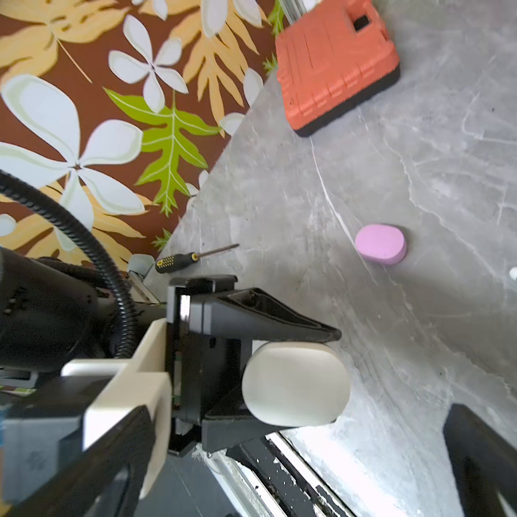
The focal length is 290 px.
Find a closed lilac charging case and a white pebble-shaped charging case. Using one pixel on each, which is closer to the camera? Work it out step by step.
Closed lilac charging case: at (381, 244), depth ≈ 34.0 cm
White pebble-shaped charging case: at (296, 384), depth ≈ 15.8 cm
Depths: 15.8 < 34.0
Closer: white pebble-shaped charging case
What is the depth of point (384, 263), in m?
0.344
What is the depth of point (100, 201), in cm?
57.7
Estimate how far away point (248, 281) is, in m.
0.462
